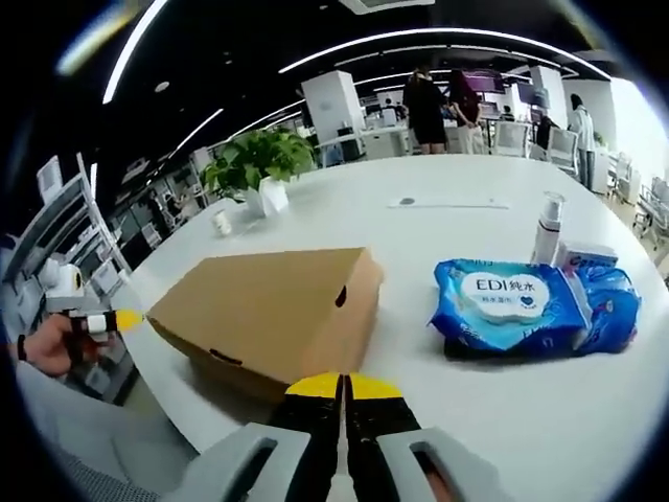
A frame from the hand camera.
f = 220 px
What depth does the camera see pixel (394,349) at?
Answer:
221 millimeters.
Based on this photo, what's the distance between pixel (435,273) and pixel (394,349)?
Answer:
102 millimeters.
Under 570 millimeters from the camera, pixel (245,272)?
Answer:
Yes.
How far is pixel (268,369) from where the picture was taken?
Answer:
120 millimeters.
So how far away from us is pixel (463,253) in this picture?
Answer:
308 millimeters.
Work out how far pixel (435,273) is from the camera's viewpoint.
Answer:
250 millimeters.
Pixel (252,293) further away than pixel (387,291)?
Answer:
No.
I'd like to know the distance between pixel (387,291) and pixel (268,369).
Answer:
206 millimeters.
